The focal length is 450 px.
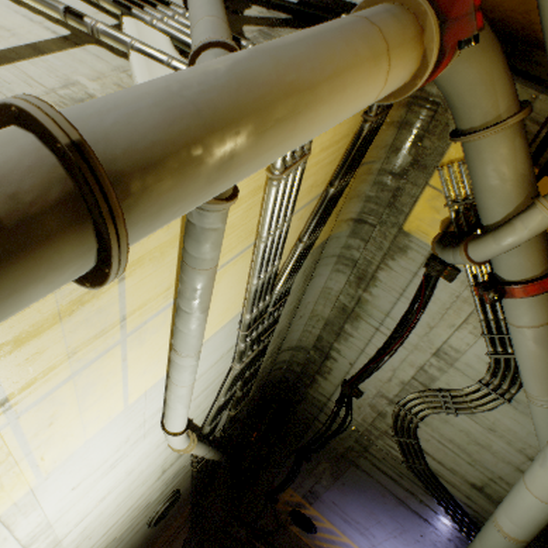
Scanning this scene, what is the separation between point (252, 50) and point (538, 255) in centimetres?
365

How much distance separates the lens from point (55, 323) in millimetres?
2333

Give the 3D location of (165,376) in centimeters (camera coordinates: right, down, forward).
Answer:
(-104, 98, 413)

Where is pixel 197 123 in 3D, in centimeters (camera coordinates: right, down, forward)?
(-28, -53, 165)

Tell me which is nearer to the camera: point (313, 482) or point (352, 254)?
point (352, 254)

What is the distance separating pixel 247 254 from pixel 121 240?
8.98ft

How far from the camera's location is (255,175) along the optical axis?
3368mm

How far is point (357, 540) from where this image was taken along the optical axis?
10.5m

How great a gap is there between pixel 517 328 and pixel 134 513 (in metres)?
5.61

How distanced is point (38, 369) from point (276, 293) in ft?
10.4

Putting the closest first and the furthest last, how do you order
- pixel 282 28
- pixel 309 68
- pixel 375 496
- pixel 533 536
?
pixel 309 68 < pixel 282 28 < pixel 533 536 < pixel 375 496

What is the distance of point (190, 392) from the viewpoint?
13.4ft

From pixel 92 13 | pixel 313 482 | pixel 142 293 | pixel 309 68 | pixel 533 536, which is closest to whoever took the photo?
pixel 309 68

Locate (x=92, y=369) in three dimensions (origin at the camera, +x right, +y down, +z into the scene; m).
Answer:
(-1.25, 0.66, 2.92)

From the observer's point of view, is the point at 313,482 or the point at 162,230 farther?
the point at 313,482

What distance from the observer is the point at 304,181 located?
426cm

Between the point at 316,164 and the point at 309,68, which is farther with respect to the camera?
the point at 316,164

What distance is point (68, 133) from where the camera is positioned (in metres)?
1.25

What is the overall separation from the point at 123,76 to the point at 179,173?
5.61ft

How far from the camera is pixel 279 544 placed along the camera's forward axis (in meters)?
13.5

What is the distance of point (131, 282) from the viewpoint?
108 inches

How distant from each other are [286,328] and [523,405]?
341 centimetres

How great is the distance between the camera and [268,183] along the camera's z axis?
135 inches
